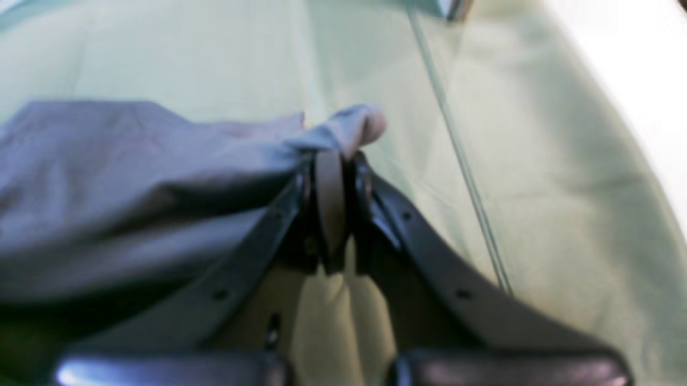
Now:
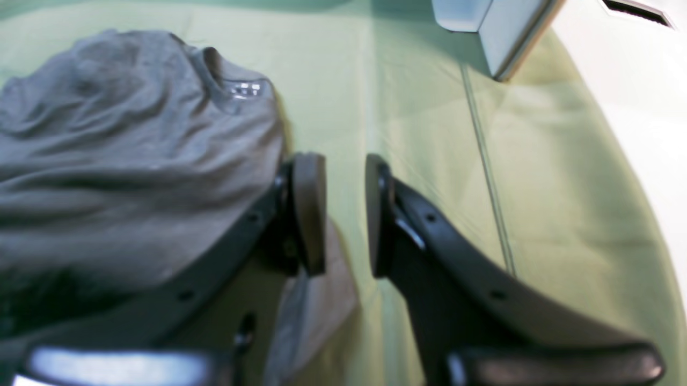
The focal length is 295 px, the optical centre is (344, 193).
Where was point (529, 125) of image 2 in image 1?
[492, 68]
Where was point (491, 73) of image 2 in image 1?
[444, 12]
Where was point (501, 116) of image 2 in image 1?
[460, 65]
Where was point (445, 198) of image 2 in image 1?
[407, 168]
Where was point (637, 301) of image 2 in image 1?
[630, 245]
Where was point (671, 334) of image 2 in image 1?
[670, 275]
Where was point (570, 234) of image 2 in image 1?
[550, 184]
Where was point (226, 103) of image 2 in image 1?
moved
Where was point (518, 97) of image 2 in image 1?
[475, 38]
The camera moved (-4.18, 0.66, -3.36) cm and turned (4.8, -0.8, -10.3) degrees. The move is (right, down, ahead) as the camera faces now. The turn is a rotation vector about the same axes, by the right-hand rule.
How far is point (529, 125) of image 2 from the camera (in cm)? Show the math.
Match in image 1: (492, 68)
Lens distortion: small
Corrected for the turn = (492, 68) rotated by (-4.8, 0.8, 10.3) degrees = (510, 123)
Disparity in x = 510 - 529 = -19 px
Pixels from centre = 510 - 344 = 166 px
Depth = (focal length * move right - pixels from centre * move ahead) / disparity = (295 * (-4.18) - 166 * (-3.36)) / (-19) = (-1233.1 - (-557.76)) / (-19) = -675.34 / (-19) = 35.5 cm
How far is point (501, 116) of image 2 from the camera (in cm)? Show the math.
Match in image 1: (460, 65)
Lens distortion: small
Corrected for the turn = (460, 65) rotated by (-4.8, 0.8, 10.3) degrees = (480, 115)
Disparity in x = 480 - 501 = -21 px
Pixels from centre = 480 - 344 = 136 px
Depth = (focal length * move right - pixels from centre * move ahead) / disparity = (295 * (-4.18) - 136 * (-3.36)) / (-21) = (-1233.1 - (-456.96)) / (-21) = -776.14 / (-21) = 37.0 cm
